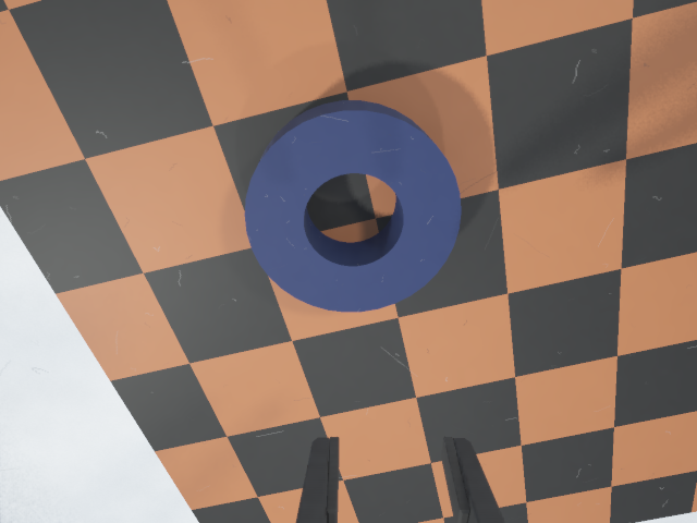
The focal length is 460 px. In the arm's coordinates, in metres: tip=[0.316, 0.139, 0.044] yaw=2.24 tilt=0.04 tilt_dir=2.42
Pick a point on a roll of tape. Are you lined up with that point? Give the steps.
Roll of tape: pixel (377, 257)
Spot straight below the gripper: (366, 284)
Error right in the picture ≈ 0.003 m
Error up in the picture ≈ 0.021 m
Picture right, in the arm's axes = (cos(yaw), sin(yaw)) = (cos(2.24), sin(2.24)) = (-0.620, 0.784)
Picture up, in the arm's axes = (-sin(yaw), cos(yaw)) = (-0.784, -0.620)
Move = error right × picture right + error up × picture up = 0.003 × (-0.620, 0.784) + 0.021 × (-0.784, -0.620) = (-0.018, -0.011) m
Target = tip + move = (0.316, 0.139) + (-0.018, -0.011) = (0.298, 0.128) m
Length of the move = √((-0.018)² + (-0.011)²) = 0.021 m
Lined up (within 0.02 m)? 0.021 ≥ 0.02, so no
